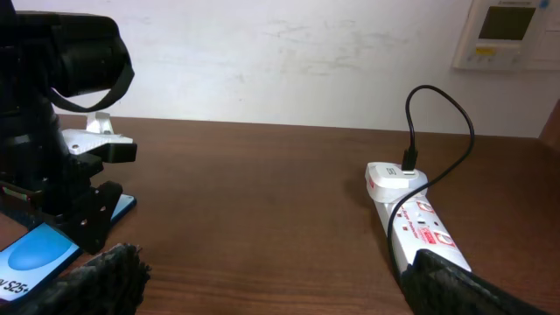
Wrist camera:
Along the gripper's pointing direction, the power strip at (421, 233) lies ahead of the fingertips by 17.8 cm.
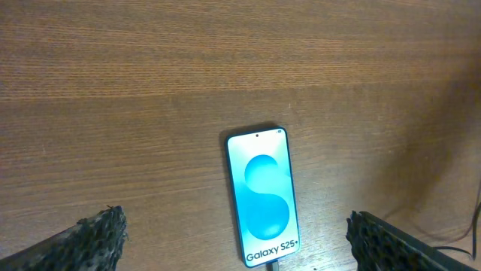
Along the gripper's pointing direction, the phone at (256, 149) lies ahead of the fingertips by 17.7 cm.
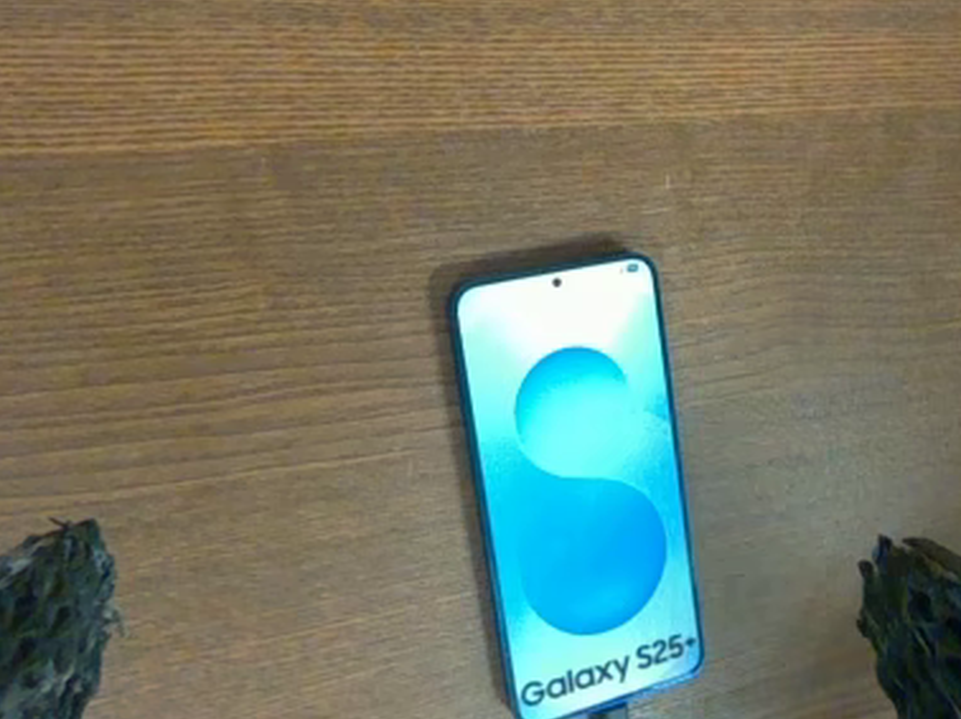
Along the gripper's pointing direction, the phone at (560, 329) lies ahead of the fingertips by 17.7 cm.
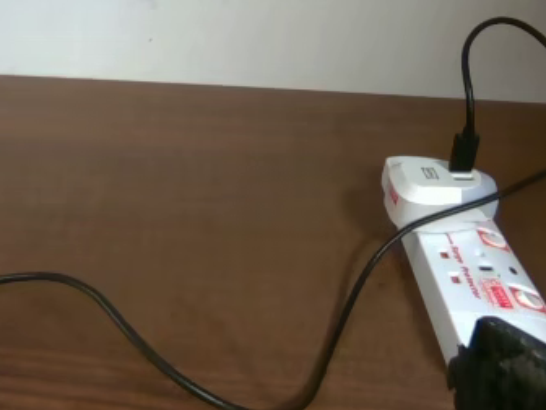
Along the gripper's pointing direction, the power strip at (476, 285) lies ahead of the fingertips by 18.0 cm.
